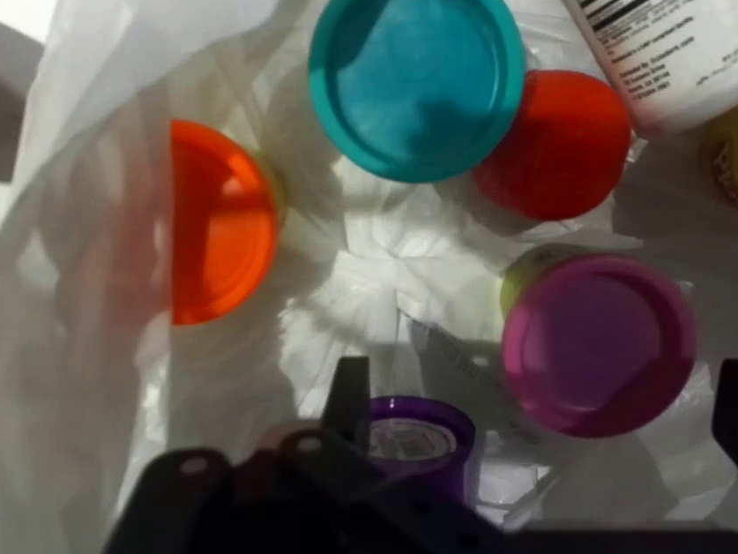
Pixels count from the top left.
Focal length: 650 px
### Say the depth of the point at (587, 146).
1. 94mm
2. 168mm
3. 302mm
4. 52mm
2. 168mm

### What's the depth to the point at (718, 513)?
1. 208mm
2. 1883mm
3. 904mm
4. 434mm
1. 208mm

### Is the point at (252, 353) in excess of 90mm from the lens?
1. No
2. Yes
2. Yes

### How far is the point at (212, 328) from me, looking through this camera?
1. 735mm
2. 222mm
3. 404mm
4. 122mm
2. 222mm

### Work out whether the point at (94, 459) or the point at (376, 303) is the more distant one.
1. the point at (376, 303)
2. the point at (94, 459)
1. the point at (376, 303)

